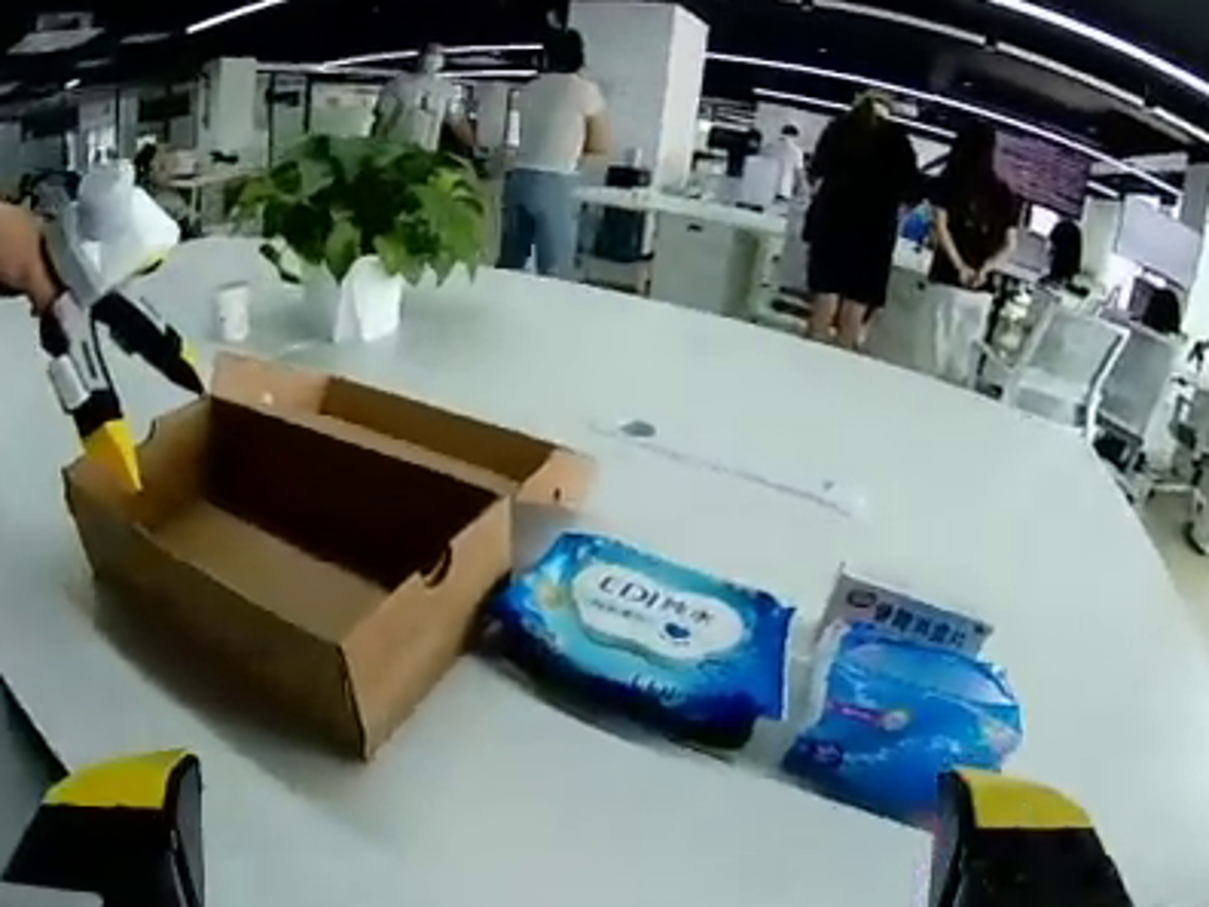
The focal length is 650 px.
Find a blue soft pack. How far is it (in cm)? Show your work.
Position in the image: (682, 645)
Opposite edges: (508, 588), (781, 685)
Size in pixels = √((781 − 508)² + (685 − 588)²) = 290 px
Physical size ≈ 17.1 cm
Distance = focal length × physical size / size in pixels = 650 × 17.1 / 290 = 38.3 cm
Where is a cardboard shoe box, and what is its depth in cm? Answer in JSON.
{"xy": [315, 523], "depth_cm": 47.0}
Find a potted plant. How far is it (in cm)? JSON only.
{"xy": [364, 215], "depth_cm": 76.5}
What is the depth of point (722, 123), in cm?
564.2
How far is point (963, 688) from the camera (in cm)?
30.3
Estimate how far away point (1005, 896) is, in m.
0.057
